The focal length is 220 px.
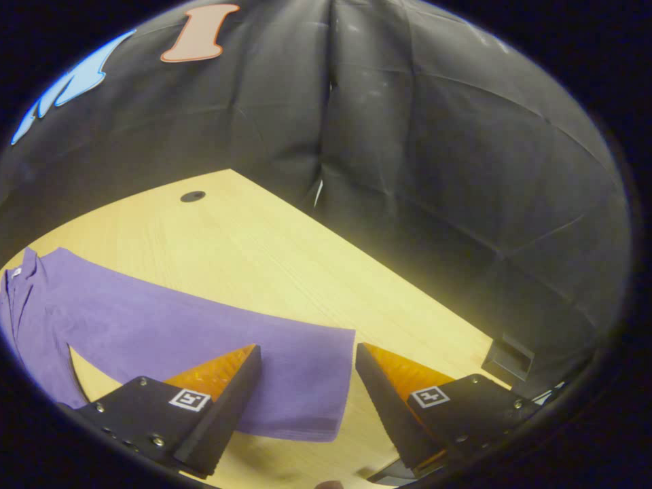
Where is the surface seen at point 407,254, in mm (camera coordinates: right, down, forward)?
(199, 26, 505)

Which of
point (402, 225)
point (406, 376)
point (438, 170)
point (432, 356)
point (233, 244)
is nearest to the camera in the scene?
point (406, 376)

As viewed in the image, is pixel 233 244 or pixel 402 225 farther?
pixel 402 225

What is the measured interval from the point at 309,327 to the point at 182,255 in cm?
17.9

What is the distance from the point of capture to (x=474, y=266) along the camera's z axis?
0.387 m

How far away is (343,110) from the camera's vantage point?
1.488 feet

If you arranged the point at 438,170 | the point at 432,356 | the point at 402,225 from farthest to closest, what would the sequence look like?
the point at 402,225
the point at 438,170
the point at 432,356

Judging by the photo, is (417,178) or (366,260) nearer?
(366,260)

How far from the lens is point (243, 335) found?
0.513ft

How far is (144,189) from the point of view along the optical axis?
0.377 meters

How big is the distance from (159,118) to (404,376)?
2.023 feet

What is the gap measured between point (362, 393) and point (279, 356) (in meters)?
0.075

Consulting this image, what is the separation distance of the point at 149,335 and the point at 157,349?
20 millimetres

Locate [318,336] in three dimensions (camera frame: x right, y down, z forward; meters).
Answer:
(-0.005, 0.088, 0.169)

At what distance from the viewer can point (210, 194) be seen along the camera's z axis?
1.193 ft

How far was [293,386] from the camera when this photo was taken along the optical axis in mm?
127

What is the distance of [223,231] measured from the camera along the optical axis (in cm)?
27.2

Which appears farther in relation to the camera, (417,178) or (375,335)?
(417,178)

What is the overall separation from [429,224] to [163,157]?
2.109ft

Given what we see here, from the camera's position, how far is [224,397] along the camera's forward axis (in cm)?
6.5

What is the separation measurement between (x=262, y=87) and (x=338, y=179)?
1.172 ft

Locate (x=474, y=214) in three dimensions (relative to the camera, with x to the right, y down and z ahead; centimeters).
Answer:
(29.9, -6.9, 36.0)

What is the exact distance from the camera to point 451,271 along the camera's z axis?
429mm
